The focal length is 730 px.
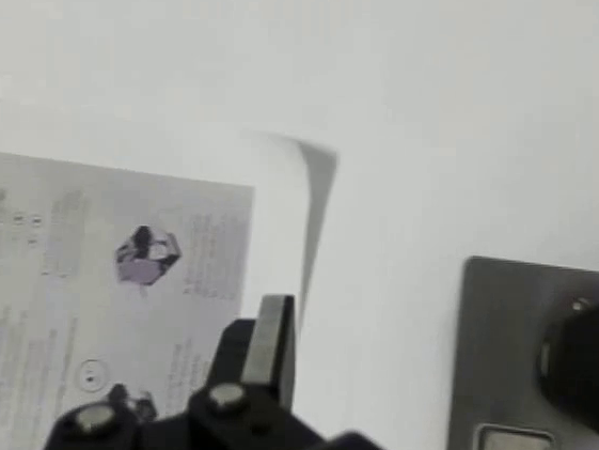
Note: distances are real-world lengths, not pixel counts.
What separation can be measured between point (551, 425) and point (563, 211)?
0.076m

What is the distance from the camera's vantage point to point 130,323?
259 mm

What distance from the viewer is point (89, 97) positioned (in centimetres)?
27.5

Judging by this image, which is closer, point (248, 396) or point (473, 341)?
point (248, 396)

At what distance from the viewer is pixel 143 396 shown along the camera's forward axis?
0.254 m

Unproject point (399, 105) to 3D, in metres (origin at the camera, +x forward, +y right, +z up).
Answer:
(0.271, 0.037, 0.044)

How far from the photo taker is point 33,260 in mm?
263

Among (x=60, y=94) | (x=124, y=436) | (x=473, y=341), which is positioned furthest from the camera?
(x=60, y=94)

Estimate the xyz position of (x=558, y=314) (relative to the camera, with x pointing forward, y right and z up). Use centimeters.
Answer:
(25.5, 9.2, -3.2)

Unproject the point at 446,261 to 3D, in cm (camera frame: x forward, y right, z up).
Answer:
(26.0, 5.3, -1.3)

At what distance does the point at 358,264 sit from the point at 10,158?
132 millimetres

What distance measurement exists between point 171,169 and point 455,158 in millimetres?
104

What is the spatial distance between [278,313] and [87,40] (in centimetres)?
17.3

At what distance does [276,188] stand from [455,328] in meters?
0.081

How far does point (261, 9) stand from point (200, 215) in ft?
0.270

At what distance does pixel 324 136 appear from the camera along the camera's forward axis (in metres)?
0.270

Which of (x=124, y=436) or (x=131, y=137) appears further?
(x=131, y=137)

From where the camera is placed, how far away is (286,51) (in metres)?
0.276

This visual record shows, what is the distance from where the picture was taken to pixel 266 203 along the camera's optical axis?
26.5cm

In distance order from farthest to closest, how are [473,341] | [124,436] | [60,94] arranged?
[60,94] > [473,341] > [124,436]

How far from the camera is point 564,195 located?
26.3cm

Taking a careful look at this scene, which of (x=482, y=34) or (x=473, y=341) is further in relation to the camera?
(x=482, y=34)

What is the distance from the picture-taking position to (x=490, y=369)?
253 millimetres
